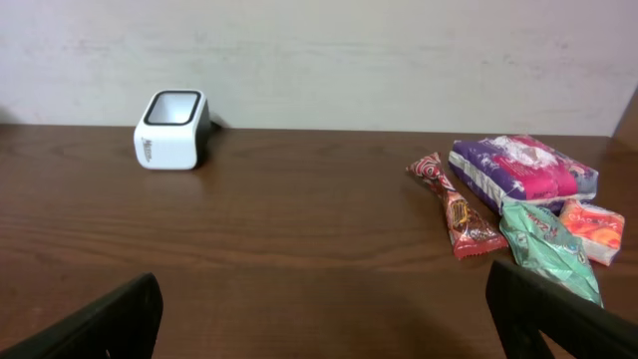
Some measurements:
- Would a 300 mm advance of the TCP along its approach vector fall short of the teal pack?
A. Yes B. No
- B. No
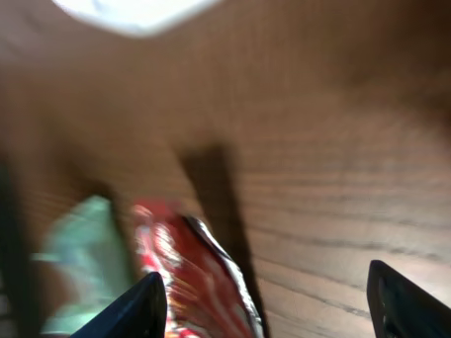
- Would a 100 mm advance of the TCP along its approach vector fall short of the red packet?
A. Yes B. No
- B. No
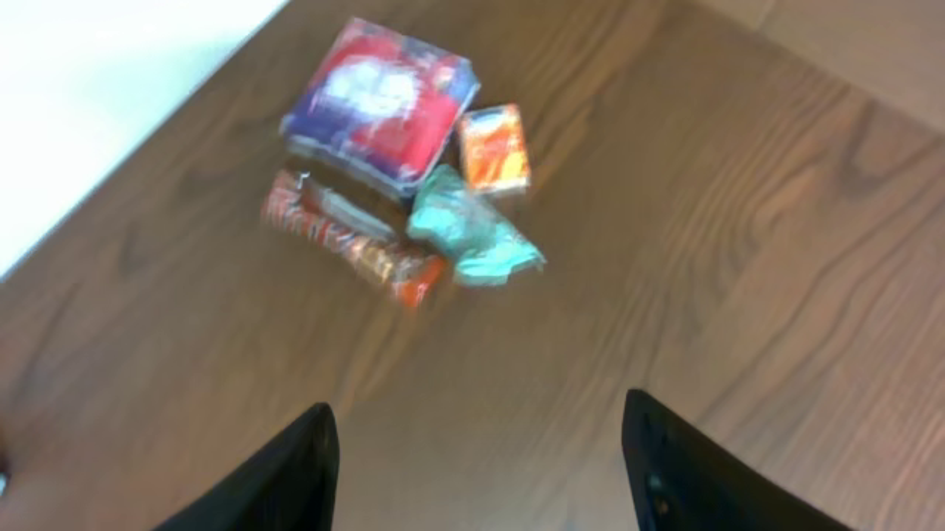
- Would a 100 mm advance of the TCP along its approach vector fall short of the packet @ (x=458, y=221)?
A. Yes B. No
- A. Yes
